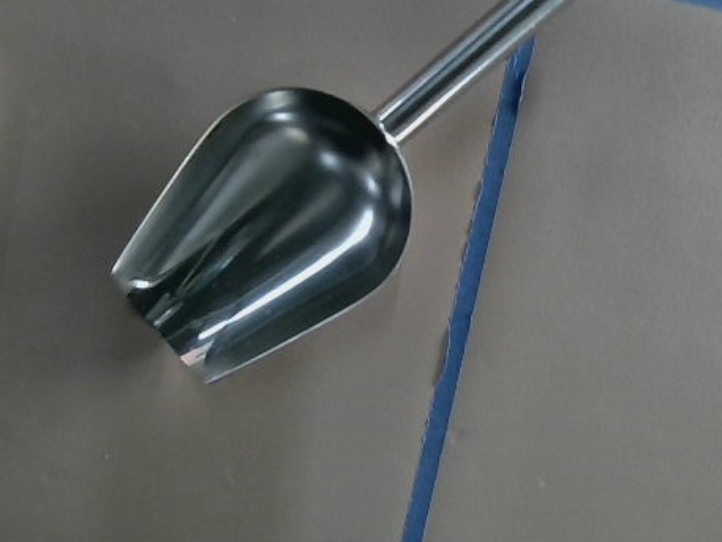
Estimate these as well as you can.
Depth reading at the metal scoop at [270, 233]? The z-distance from the camera to the metal scoop at [270, 233] is 12.7 in.
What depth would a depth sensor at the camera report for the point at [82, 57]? From the lens, the point at [82, 57] is about 13.7 in away.
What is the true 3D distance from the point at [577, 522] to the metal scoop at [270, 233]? The metal scoop at [270, 233] lies at a distance from the point at [577, 522] of about 8.0 in.
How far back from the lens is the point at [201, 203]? The point at [201, 203] sits 12.7 in from the camera.
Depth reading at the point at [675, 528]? The estimated depth of the point at [675, 528] from the camera is 13.7 in.
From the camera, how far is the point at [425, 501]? Measured from the camera, the point at [425, 501] is 14.0 in away.
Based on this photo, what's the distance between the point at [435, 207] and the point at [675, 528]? A string stretched from the point at [435, 207] to the point at [675, 528] would measure 7.7 in.
